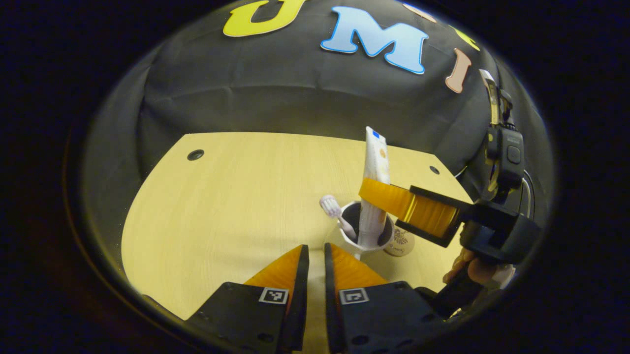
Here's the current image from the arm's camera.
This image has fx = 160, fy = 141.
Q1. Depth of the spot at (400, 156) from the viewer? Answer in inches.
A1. About 21.4 inches from the camera.

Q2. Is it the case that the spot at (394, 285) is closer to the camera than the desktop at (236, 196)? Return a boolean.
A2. true

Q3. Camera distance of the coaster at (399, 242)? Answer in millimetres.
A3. Estimated at 263 millimetres.

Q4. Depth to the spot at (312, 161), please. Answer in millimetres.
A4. The spot at (312, 161) sits about 422 millimetres away.

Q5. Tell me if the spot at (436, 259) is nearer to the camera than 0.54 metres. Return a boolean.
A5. true

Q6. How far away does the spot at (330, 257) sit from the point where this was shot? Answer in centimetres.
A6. Around 11.8 centimetres.

